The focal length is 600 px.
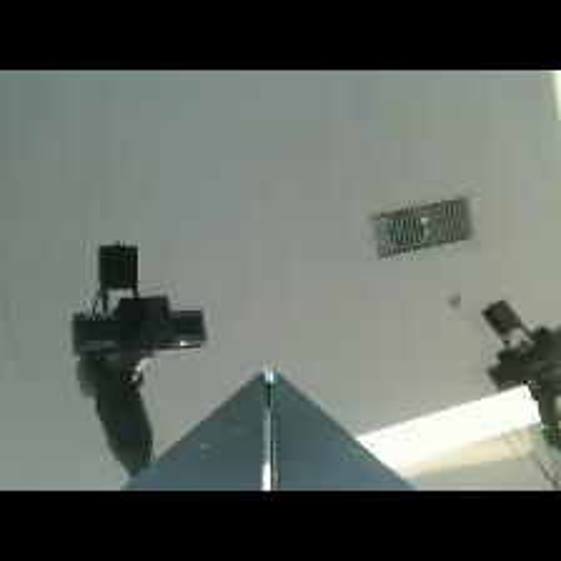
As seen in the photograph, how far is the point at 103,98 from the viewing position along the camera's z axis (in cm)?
43.7

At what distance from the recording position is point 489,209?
1.674 ft

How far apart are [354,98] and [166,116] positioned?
15.0cm

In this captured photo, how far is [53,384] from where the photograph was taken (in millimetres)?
435

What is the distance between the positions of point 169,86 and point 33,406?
0.835 feet

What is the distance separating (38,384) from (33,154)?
0.16 meters

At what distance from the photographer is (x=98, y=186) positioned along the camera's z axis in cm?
43.9

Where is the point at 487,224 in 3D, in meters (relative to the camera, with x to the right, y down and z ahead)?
(0.192, -0.056, 0.511)

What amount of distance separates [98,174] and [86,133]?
0.098 feet

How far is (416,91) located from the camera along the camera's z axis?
49.0cm

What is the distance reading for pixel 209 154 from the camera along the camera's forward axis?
17.99 inches

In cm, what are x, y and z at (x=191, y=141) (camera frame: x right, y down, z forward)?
(-5.3, -11.2, 45.4)

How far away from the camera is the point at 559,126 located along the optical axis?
0.53 metres

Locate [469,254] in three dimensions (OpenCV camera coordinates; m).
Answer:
(0.177, -0.031, 0.511)

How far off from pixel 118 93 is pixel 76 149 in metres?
0.05

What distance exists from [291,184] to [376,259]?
93 mm

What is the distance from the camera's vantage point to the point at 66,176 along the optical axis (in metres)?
0.43

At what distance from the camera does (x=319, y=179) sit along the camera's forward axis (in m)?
0.48
